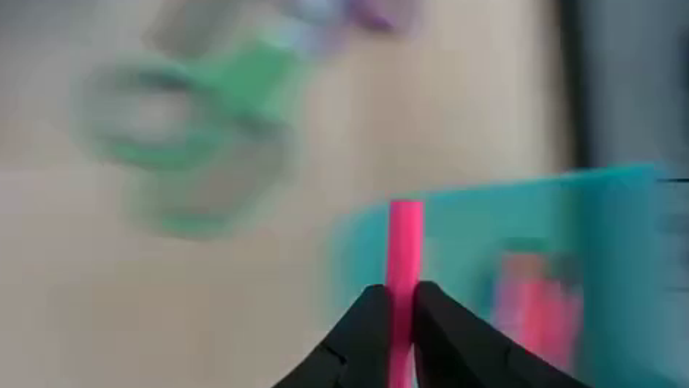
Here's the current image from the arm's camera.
**Question:** What's the depth to the pink stick at (404, 270)? Reply in plain English.
**Answer:** The range from the camera to the pink stick at (404, 270) is 10.2 cm.

**Question:** What's the depth to the spot at pixel (432, 278)? Reply in plain English.
**Answer:** The depth of the spot at pixel (432, 278) is 26.7 cm.

**Question:** Compare the spot at pixel (369, 180) with the spot at pixel (522, 68): which one is closer to the camera? Reply in plain English.
**Answer:** Of the spot at pixel (369, 180) and the spot at pixel (522, 68), nearest the camera position is the spot at pixel (369, 180).

**Question:** So how far away from us is the spot at pixel (375, 5) in this picture? Reply in plain English.
**Answer:** Along the camera's viewing axis, the spot at pixel (375, 5) is 25.6 cm out.

**Question:** So is the spot at pixel (394, 72) further from the camera than 60 cm, would you say? Answer yes or no.
**Answer:** no

